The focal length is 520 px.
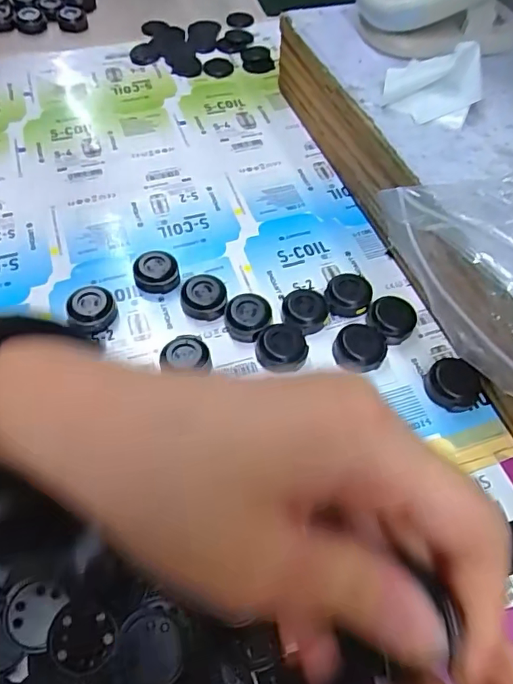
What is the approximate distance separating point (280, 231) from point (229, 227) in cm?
3.7

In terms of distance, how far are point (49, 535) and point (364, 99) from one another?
1.096ft

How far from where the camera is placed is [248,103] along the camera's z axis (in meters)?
0.47

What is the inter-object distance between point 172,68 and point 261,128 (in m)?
0.13

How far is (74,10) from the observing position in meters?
0.55

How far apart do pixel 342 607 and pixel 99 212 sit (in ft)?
1.13

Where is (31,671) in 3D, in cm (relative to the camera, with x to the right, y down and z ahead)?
(-9.5, 13.9, 21.9)

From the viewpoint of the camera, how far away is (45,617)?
0.739 ft

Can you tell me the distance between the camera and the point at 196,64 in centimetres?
51.4

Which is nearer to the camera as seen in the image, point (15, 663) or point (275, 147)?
point (15, 663)

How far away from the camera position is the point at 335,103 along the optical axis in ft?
1.26

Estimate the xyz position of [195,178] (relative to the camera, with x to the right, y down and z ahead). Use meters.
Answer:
(-0.049, -0.130, 0.411)

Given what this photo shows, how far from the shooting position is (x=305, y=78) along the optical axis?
16.83 inches

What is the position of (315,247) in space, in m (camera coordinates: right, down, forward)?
(0.042, -0.068, 0.374)

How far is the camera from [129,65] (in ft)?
1.67

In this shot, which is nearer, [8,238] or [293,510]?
[293,510]

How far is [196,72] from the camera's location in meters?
0.51

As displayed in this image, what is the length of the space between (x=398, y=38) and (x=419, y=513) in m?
0.40

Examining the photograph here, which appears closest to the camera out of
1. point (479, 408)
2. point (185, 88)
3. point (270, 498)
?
point (270, 498)

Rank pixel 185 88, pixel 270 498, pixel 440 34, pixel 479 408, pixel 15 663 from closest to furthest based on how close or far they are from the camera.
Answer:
pixel 270 498 < pixel 15 663 < pixel 479 408 < pixel 440 34 < pixel 185 88

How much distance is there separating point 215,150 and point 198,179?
43 mm

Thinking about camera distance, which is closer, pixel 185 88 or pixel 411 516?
pixel 411 516

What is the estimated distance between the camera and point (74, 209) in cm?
38.8
